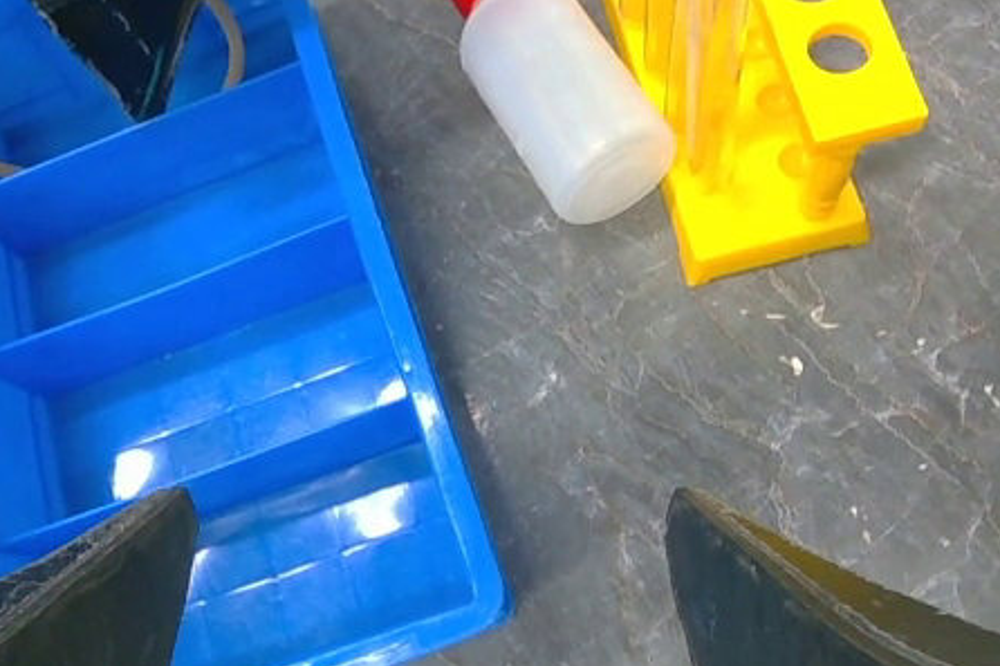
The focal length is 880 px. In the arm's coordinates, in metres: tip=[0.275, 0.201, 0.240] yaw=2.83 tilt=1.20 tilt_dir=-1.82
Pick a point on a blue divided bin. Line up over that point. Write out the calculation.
Blue divided bin: at (171, 303)
Spot straight below the gripper: (501, 599)
Error right in the picture: about -0.142 m
Error up in the picture: about 0.130 m
Picture right, in the arm's axes = (cos(yaw), sin(yaw)) = (cos(2.83), sin(2.83)) = (-0.952, 0.307)
Picture up, in the arm's axes = (-sin(yaw), cos(yaw)) = (-0.307, -0.952)
Move = error right * picture right + error up * picture up = -0.142 * (-0.952, 0.307) + 0.130 * (-0.307, -0.952) = (0.095, -0.167) m
Goal = tip + move = (0.275, 0.201) + (0.095, -0.167) = (0.370, 0.034) m
Distance to move = sqrt(0.095^2 + (-0.167)^2) = 0.192 m
Lined up before moving (within 0.02 m)? 0.192 >= 0.02, so no
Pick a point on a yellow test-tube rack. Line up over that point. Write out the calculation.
Yellow test-tube rack: at (826, 88)
Spot straight below the gripper: (501, 599)
Error right in the picture: about 0.119 m
Error up in the picture: about 0.171 m
Picture right, in the arm's axes = (cos(yaw), sin(yaw)) = (cos(2.83), sin(2.83)) = (-0.952, 0.307)
Picture up, in the arm's axes = (-sin(yaw), cos(yaw)) = (-0.307, -0.952)
Move = error right * picture right + error up * picture up = 0.119 * (-0.952, 0.307) + 0.171 * (-0.307, -0.952) = (-0.166, -0.126) m
Goal = tip + move = (0.275, 0.201) + (-0.166, -0.126) = (0.109, 0.075) m
Distance to move = sqrt((-0.166)^2 + (-0.126)^2) = 0.208 m
Lined up before moving (within 0.02 m)? 0.208 >= 0.02, so no
